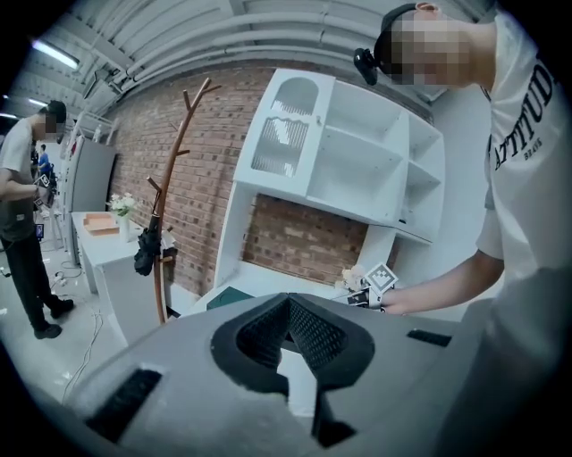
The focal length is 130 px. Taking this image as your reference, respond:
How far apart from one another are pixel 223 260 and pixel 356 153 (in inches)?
32.64

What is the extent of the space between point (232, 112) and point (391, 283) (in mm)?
1297

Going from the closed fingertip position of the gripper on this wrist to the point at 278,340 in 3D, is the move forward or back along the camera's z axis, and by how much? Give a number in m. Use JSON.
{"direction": "back", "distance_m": 0.022}

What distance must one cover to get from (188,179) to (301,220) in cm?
88.4

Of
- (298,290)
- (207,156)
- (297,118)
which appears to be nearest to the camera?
(297,118)

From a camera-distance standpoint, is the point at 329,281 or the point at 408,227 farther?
the point at 329,281

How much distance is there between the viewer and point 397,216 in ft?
1.563

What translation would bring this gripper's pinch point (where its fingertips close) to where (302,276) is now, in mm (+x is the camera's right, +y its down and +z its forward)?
(100, 262, 735)

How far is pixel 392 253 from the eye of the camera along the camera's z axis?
75.1 centimetres

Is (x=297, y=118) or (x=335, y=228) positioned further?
(x=335, y=228)

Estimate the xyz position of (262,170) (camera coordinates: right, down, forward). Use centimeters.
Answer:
(-9.0, -21.9, 49.0)

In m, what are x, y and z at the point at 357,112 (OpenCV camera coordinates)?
(0.423, -0.679, 0.594)

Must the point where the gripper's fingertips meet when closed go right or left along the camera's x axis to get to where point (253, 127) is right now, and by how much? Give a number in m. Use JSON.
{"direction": "left", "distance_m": 0.143}

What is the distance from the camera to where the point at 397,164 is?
0.493 m

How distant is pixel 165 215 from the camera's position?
0.891 m

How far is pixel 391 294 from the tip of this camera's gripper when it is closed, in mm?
313

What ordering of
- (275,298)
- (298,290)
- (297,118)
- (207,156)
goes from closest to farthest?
(275,298) < (297,118) < (298,290) < (207,156)

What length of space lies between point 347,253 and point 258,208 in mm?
631

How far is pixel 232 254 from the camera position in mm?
678

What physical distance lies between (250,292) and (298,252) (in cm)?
36.7

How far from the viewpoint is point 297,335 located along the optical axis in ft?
0.296

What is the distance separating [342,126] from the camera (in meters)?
0.679

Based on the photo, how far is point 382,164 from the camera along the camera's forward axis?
1.885ft

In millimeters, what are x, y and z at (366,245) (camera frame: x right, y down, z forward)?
(443, 94, 673)

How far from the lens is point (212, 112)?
79.3 cm

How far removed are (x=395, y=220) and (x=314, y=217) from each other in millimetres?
439

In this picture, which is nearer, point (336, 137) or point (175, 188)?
point (336, 137)
